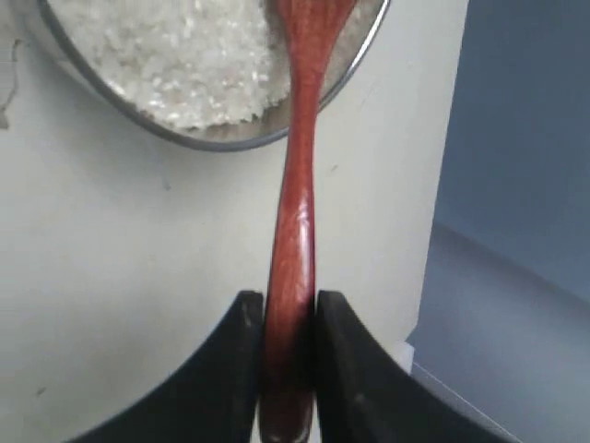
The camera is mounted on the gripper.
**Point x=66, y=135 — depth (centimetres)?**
17.0 centimetres

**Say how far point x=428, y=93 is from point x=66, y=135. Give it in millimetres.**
305 millimetres

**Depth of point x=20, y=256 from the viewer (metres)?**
0.176 metres

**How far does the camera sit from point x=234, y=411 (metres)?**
0.067 metres

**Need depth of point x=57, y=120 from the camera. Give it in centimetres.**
16.5 centimetres

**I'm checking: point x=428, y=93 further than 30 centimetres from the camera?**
yes

